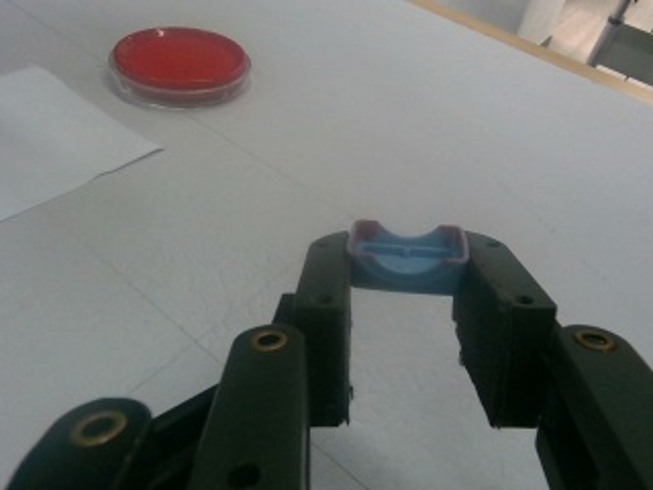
in the picture how much farther away the spot at pixel (466, 33) is than the spot at pixel (152, 301)
Answer in a sentence.
Answer:
Along the optical axis, the spot at pixel (466, 33) lies beyond the spot at pixel (152, 301) by 234 millimetres.
in the picture how much farther away the spot at pixel (107, 221) is than the spot at pixel (37, 350)
Answer in a sentence.
Answer:
Along the optical axis, the spot at pixel (107, 221) lies beyond the spot at pixel (37, 350) by 42 millimetres.
in the picture how much farther away the spot at pixel (419, 99) is than the spot at pixel (168, 199)
Answer in a sentence.
Answer:
Along the optical axis, the spot at pixel (419, 99) lies beyond the spot at pixel (168, 199) by 96 millimetres.
What's the distance from my viewpoint to the spot at pixel (105, 350)? Answer in a sentence.
Answer:
The camera is separated from the spot at pixel (105, 350) by 154 millimetres.
